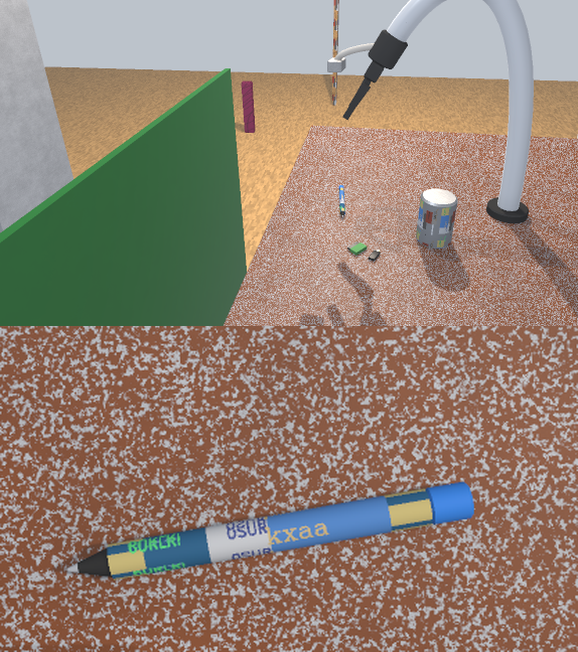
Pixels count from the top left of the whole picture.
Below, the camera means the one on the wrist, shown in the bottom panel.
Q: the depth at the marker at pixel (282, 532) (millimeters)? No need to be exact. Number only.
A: 323
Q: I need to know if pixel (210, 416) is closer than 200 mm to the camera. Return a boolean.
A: False
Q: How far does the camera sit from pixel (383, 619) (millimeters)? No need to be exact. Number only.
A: 339
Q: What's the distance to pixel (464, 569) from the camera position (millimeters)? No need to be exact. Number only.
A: 340
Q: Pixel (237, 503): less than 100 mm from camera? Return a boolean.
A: False
